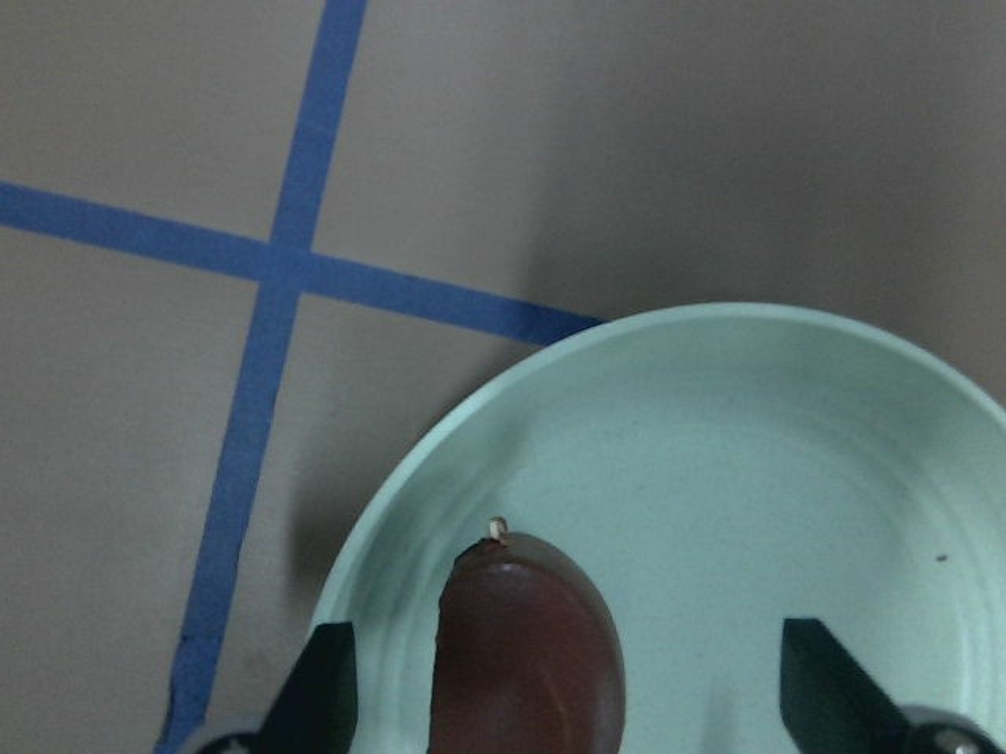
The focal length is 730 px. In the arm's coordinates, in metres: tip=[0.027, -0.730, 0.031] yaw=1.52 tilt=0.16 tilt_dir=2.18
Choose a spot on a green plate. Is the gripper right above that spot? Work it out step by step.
Green plate: pixel (745, 467)
Spot straight below the gripper: (563, 640)
Error right in the picture: about 0.052 m
Error up in the picture: about 0.035 m
Picture right, in the arm's axes = (cos(yaw), sin(yaw)) = (cos(1.52), sin(1.52)) = (0.051, 0.999)
Picture up, in the arm's axes = (-sin(yaw), cos(yaw)) = (-0.999, 0.051)
Move = error right * picture right + error up * picture up = 0.052 * (0.051, 0.999) + 0.035 * (-0.999, 0.051) = (-0.032, 0.054) m
Goal = tip + move = (0.027, -0.730) + (-0.032, 0.054) = (-0.005, -0.676) m
Distance to move = sqrt((-0.032)^2 + 0.054^2) = 0.063 m
Lined up (within 0.02 m)? 0.063 >= 0.02, so no
